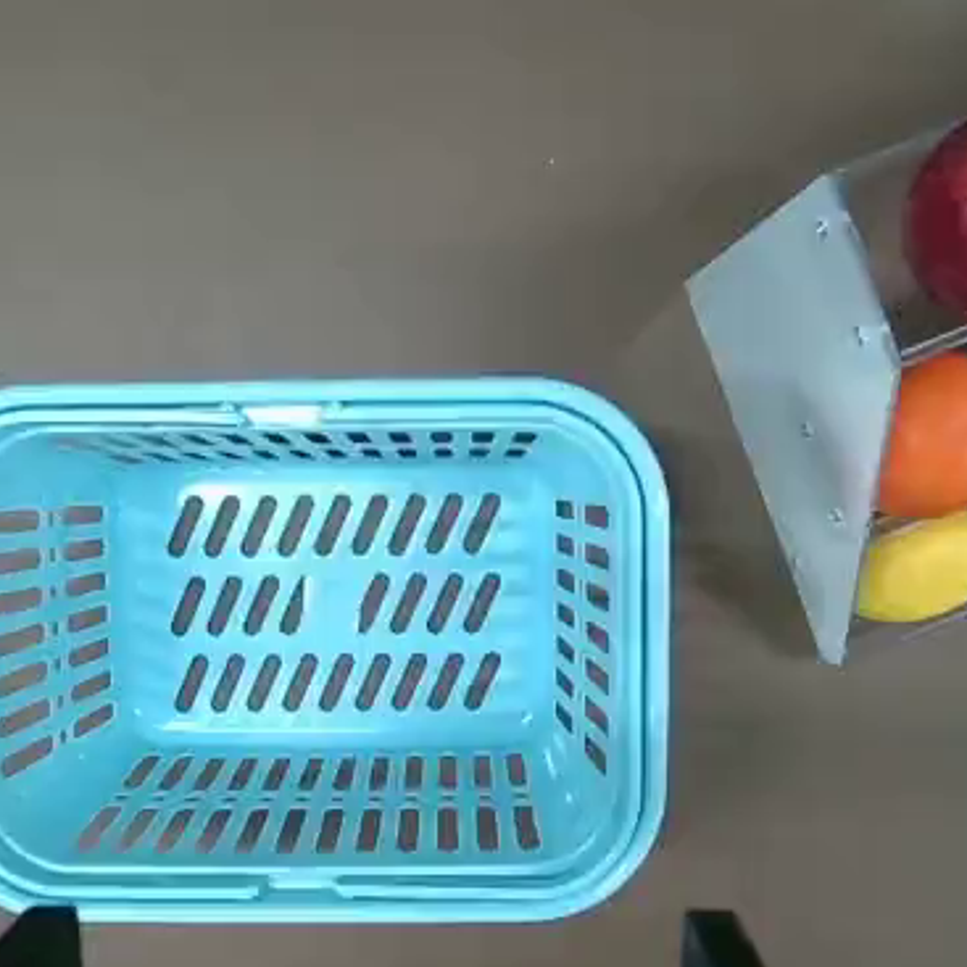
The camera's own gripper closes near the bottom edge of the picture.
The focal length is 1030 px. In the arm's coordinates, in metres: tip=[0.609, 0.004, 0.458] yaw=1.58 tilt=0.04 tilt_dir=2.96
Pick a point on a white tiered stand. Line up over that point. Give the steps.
White tiered stand: at (807, 383)
Going straight down, the gripper lands at: (435, 610)
Offset right in the image ≈ 0.171 m
Offset up in the image ≈ 0.116 m
Image right, in the arm's axes = (cos(yaw), sin(yaw)) = (cos(1.58), sin(1.58)) = (-0.009, 1.000)
Image up, in the arm's axes = (-sin(yaw), cos(yaw)) = (-1.000, -0.009)
Move = offset right × image right + offset up × image up = 0.171 × (-0.009, 1.000) + 0.116 × (-1.000, -0.009) = (-0.118, 0.170) m
Target = tip + move = (0.609, 0.004) + (-0.118, 0.170) = (0.491, 0.174) m
Distance to move = √((-0.118)² + 0.170²) = 0.207 m
Lined up already (within 0.02 m)? 0.207 ≥ 0.02, so no
